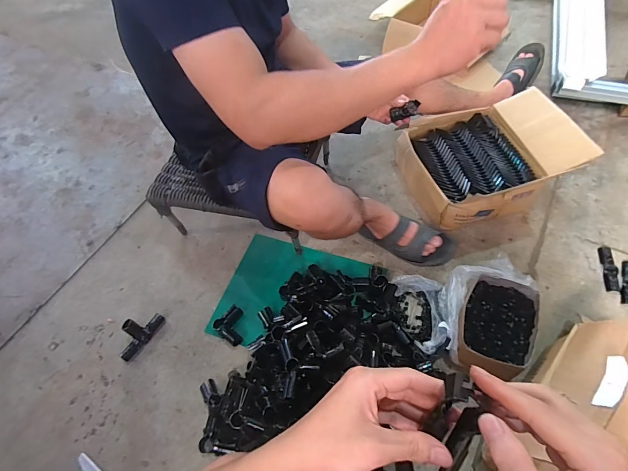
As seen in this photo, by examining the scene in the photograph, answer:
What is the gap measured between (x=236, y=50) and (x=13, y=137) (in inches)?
56.50

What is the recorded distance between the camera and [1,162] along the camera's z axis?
1.316m

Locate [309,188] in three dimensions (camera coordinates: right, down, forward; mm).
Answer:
(-7, -74, 534)

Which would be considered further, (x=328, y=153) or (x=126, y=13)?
(x=328, y=153)

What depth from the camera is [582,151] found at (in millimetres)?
874

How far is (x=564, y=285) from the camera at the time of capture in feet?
2.867

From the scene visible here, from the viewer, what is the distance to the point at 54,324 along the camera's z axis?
0.916 metres

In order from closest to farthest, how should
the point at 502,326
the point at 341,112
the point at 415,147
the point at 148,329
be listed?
the point at 341,112, the point at 502,326, the point at 148,329, the point at 415,147

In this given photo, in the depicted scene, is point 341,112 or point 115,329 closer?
point 341,112

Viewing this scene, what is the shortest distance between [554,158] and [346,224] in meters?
0.676

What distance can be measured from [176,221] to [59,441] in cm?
58.4

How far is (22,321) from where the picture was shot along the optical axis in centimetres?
91.9

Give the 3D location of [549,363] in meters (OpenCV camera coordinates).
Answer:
(0.468, 0.254, 0.679)

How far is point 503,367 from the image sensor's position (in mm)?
726

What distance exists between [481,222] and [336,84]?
705mm

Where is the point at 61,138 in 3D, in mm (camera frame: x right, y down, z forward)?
(-976, -374, 1321)

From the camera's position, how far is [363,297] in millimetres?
881

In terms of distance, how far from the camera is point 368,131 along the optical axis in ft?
4.146

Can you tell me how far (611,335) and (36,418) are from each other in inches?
47.41

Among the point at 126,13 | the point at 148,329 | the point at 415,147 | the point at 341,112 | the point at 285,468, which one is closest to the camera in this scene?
the point at 285,468

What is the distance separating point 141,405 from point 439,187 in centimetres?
91.8

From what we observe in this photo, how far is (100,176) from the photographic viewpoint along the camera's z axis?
3.933ft

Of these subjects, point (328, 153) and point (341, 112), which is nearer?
point (341, 112)
